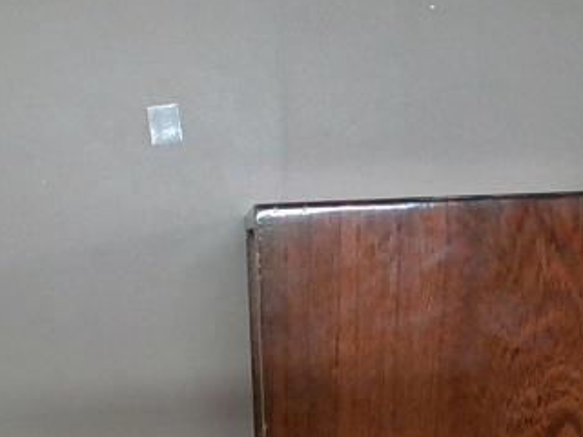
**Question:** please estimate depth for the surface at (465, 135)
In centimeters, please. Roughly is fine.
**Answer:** 58 cm or so.

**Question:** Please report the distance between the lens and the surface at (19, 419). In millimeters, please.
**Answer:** 539 mm or so.

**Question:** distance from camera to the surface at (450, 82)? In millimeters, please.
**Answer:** Close to 584 mm.

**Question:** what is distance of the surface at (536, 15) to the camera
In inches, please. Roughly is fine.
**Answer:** It's roughly 23 in from the lens.

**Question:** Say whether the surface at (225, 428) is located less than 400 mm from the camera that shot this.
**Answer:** nope

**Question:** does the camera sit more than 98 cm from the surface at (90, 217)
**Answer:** nope

